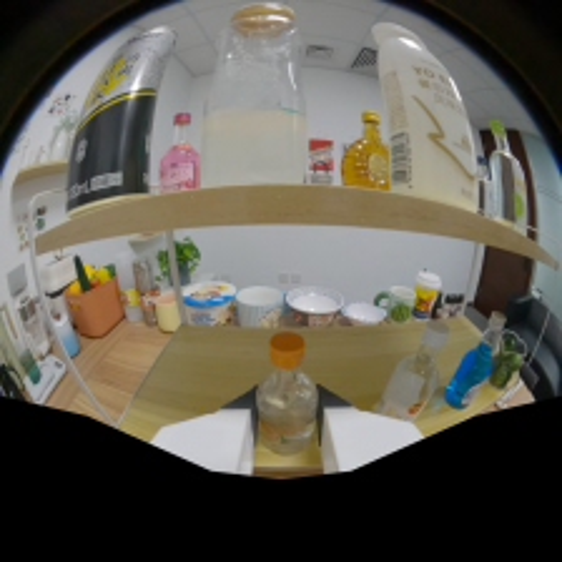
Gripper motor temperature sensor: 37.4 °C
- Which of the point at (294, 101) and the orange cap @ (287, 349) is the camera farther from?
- the orange cap @ (287, 349)
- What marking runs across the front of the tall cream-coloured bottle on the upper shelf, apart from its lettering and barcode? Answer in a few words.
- A brown zigzag line
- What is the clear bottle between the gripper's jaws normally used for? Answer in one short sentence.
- It is normally used for holding liquid.
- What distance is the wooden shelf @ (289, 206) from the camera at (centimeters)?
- 5.4 cm
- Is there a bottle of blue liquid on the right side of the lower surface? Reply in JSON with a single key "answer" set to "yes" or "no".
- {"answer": "yes"}
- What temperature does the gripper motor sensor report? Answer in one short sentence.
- The gripper motor sensor reports 37.4 °C.
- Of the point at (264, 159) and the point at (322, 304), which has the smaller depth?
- the point at (264, 159)
